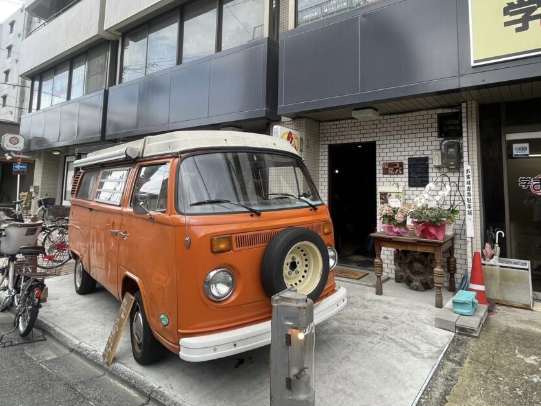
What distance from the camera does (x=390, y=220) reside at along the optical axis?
5.08 metres

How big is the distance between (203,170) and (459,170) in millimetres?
4671

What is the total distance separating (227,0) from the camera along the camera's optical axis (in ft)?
28.2

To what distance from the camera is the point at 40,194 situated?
15.9 meters

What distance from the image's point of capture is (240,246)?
272 centimetres

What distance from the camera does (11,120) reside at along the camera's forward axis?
2850 centimetres

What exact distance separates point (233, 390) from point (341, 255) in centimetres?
561

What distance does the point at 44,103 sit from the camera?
15813 mm

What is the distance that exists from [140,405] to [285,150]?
2.89 metres

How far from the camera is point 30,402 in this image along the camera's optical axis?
2.86 m

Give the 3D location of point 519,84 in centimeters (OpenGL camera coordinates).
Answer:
(363, 173, -426)

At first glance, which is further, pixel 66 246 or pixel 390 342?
pixel 66 246

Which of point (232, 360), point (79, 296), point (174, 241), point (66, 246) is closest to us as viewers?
point (174, 241)

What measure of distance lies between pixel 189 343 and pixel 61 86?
1638cm

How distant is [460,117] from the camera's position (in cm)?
537

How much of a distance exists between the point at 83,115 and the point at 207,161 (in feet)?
38.4

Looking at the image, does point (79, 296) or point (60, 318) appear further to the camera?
point (79, 296)

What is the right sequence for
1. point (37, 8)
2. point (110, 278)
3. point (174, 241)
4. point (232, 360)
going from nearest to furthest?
point (174, 241)
point (232, 360)
point (110, 278)
point (37, 8)

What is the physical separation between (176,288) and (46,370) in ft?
6.66

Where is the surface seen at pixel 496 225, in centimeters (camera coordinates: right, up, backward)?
(389, -39, -507)

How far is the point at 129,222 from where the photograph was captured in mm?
3473

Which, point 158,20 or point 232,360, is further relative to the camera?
point 158,20

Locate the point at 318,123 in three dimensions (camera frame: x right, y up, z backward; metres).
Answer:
(1.15, 1.87, -7.17)
